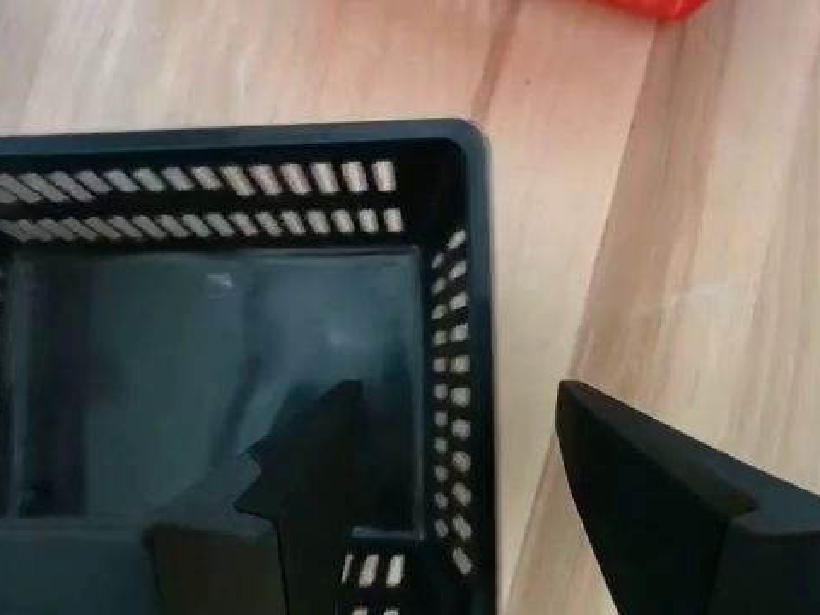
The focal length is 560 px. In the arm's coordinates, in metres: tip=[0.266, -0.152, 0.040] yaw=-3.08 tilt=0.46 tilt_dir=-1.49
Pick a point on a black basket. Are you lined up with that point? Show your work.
Black basket: pixel (128, 287)
Spot straight below the gripper: (441, 397)
Offset right in the image ≈ -0.095 m
Offset up in the image ≈ 0.034 m
Image right, in the arm's axes = (cos(yaw), sin(yaw)) = (cos(-3.08), sin(-3.08)) = (-0.998, -0.062)
Image up, in the arm's axes = (-sin(yaw), cos(yaw)) = (0.062, -0.998)
Move = offset right × image right + offset up × image up = -0.095 × (-0.998, -0.062) + 0.034 × (0.062, -0.998) = (0.097, -0.028) m
New position = tip + move = (0.266, -0.152) + (0.097, -0.028) = (0.363, -0.180) m
Distance to move = √(0.097² + (-0.028)²) = 0.101 m
Lined up (within 0.02 m)? 0.101 ≥ 0.02, so no
